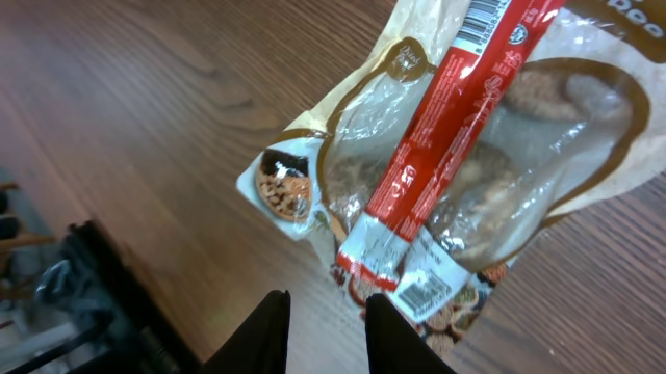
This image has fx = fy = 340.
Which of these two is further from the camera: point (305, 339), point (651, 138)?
It's point (305, 339).
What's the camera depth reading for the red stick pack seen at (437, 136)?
Roughly 14.7 cm.
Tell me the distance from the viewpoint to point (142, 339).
Roughly 26.6 cm.
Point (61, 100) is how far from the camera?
It's about 33.6 cm away.
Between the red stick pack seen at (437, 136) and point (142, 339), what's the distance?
27.1 cm or so.
